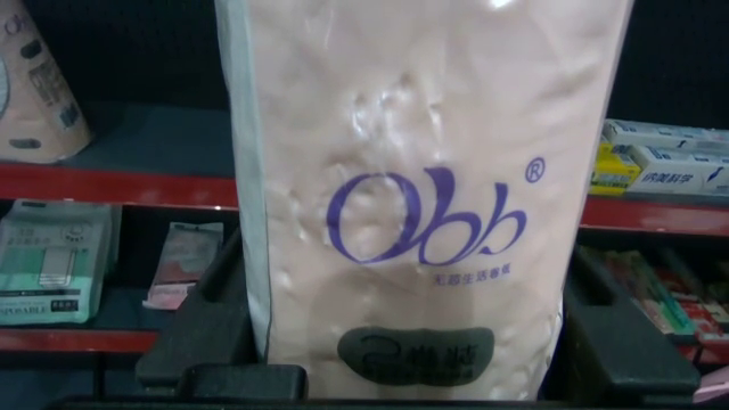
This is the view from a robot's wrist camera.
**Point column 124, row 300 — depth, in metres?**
It's roughly 0.75 m from the lens.

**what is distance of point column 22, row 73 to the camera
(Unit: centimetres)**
It's roughly 36 cm from the lens.

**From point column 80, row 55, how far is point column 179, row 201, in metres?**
Just about 0.25 m.

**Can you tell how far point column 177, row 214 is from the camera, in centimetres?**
86 cm, roughly.

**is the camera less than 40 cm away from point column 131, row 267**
no

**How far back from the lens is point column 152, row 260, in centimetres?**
Its depth is about 81 cm.

